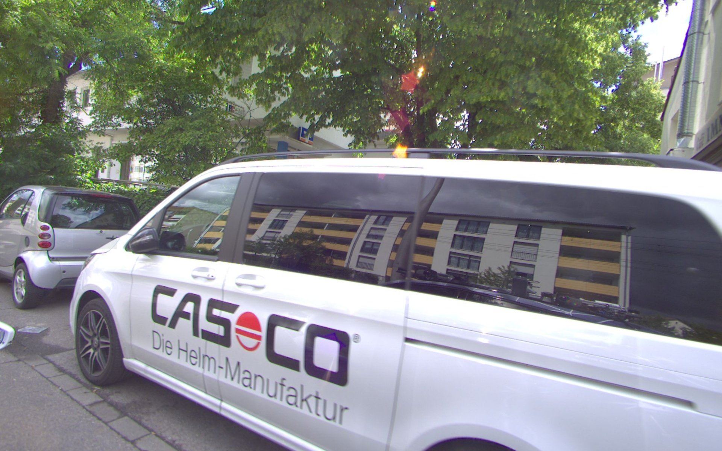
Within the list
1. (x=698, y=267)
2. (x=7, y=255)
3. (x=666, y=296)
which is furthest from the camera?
(x=7, y=255)

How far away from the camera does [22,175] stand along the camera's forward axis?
25.8 feet

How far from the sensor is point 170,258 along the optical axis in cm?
262

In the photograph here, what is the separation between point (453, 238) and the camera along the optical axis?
1.61 m

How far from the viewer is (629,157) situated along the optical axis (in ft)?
4.74

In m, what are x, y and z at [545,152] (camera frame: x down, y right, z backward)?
(-0.35, 0.80, -1.61)

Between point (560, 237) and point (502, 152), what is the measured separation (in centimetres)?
48

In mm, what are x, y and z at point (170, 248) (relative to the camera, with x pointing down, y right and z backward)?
(95, -1473, -2847)

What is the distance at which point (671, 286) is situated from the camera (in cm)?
127

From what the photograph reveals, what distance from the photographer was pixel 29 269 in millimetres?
4542

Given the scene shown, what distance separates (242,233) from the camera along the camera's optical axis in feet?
7.60

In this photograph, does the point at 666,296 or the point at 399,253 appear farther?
the point at 399,253

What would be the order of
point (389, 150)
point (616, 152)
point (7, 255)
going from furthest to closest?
point (7, 255) → point (389, 150) → point (616, 152)

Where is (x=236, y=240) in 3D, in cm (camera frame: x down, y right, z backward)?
(3, -79, -232)

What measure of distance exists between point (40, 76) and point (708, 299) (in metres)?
8.17

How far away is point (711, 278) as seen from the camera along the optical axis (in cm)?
121

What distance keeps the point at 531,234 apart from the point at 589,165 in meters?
0.32

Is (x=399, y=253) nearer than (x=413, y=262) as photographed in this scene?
No

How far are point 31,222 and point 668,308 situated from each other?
6294mm

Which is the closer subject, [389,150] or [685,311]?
[685,311]

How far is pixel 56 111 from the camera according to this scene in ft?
32.0

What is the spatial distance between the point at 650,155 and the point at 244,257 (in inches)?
80.9

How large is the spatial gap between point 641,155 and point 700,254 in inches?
16.4
